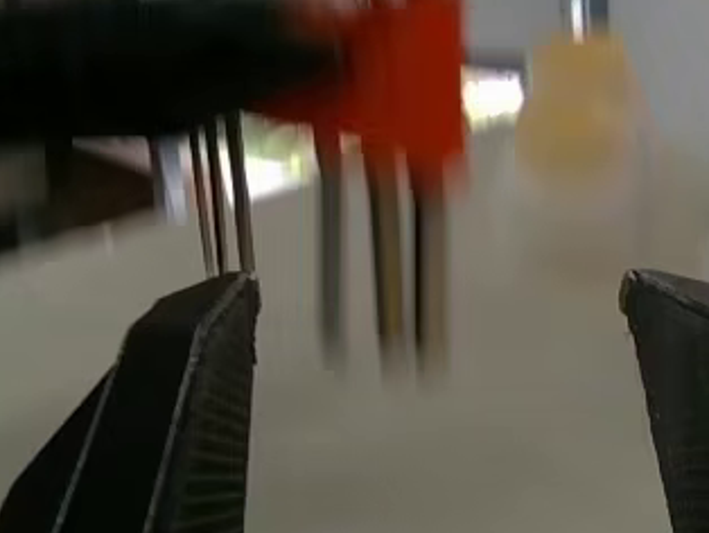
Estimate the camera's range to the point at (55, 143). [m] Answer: 0.138 metres
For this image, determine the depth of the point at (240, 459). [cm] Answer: 8.2 centimetres
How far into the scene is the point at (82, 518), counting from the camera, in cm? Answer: 6.0 centimetres
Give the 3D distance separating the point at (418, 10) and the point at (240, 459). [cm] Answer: 7.6 centimetres
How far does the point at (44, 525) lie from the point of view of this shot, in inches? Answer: 2.4 inches
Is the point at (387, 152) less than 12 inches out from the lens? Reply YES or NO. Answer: YES
